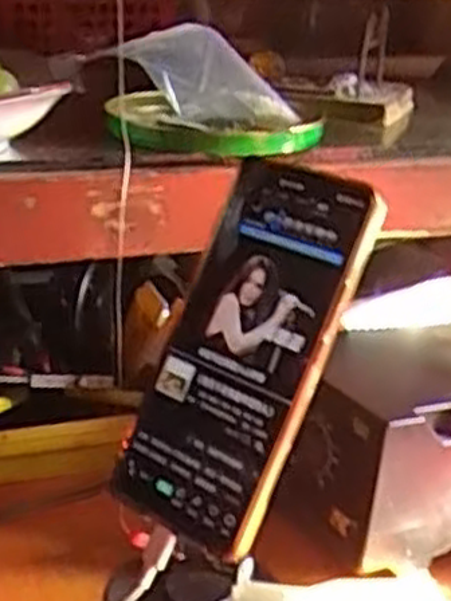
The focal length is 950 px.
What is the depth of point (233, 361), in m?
0.40
